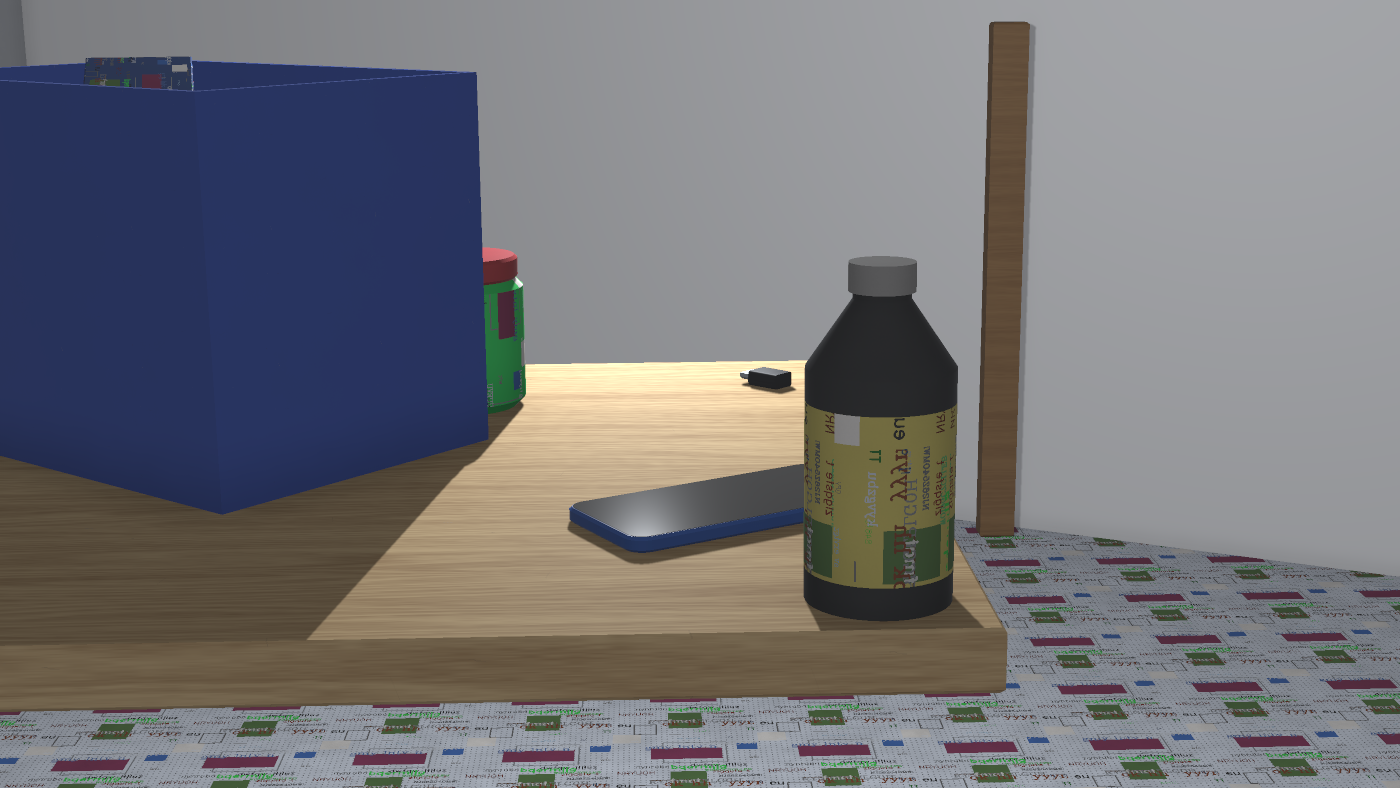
The additional distance from the camera to the plug at (x=768, y=377), beyond the surface at (x=724, y=454), is 16.7 cm.
Along the camera's viewing axis, the phone at (x=696, y=510) is 96.8 cm out.
The phone at (x=696, y=510) lies at a distance from the bottle at (x=880, y=454) of about 17.9 cm.
Out of the surface at (x=1019, y=93) and the bottle at (x=880, y=454), the one further from the camera is the surface at (x=1019, y=93).
The depth of the surface at (x=292, y=77) is 119.2 cm.
